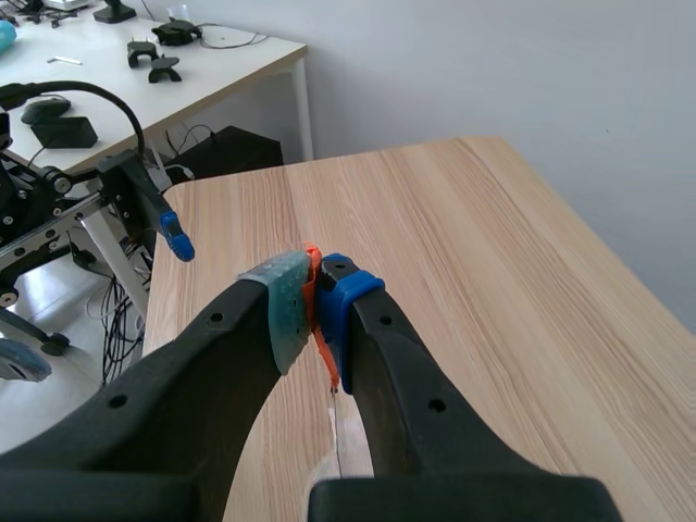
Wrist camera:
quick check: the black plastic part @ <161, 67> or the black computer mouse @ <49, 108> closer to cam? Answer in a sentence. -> Between the black computer mouse @ <49, 108> and the black plastic part @ <161, 67>, the nearer to the camera turns out to be the black computer mouse.
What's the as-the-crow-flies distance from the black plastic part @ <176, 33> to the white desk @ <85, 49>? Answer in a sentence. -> The estimated distance from the white desk @ <85, 49> to the black plastic part @ <176, 33> is 10.6 inches.
